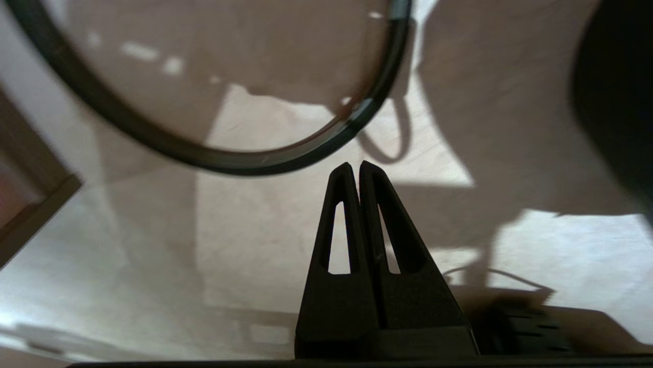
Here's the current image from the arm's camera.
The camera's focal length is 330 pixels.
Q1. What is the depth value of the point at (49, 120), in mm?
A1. Close to 319 millimeters.

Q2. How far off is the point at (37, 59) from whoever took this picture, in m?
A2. 0.288 meters or so.

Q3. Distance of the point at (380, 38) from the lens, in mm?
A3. The point at (380, 38) sits about 228 millimeters away.

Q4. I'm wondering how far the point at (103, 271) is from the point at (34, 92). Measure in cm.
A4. Close to 28.8 centimeters.

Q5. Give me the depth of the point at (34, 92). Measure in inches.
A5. Its depth is about 11.9 inches.

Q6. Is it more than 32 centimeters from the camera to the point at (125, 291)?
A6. Yes.

